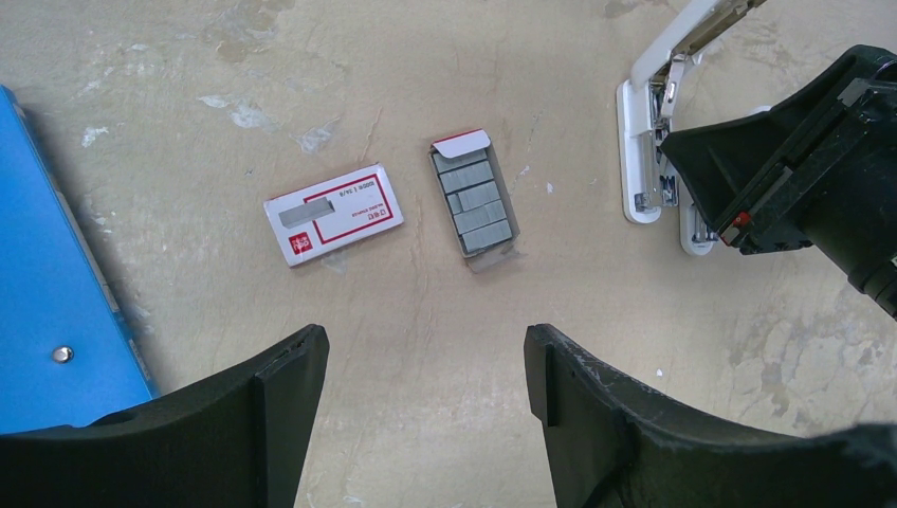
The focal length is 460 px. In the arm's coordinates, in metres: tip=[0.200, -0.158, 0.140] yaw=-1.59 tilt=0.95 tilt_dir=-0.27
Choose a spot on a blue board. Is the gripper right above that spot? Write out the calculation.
Blue board: at (57, 304)
Spot straight below the gripper: (368, 317)
Error right in the picture ~ -0.143 m
Error up in the picture ~ 0.008 m
Picture right, in the arm's axes = (cos(yaw), sin(yaw)) = (cos(-1.59), sin(-1.59)) = (-0.019, -1.000)
Picture up, in the arm's axes = (-sin(yaw), cos(yaw)) = (1.000, -0.019)
Move = error right * picture right + error up * picture up = -0.143 * (-0.019, -1.000) + 0.008 * (1.000, -0.019) = (0.011, 0.143) m
Goal = tip + move = (0.200, -0.158) + (0.011, 0.143) = (0.211, -0.015) m
Length of the move = sqrt(0.011**2 + 0.143**2) = 0.143 m
Lined up (within 0.02 m)? 0.143 >= 0.02, so no
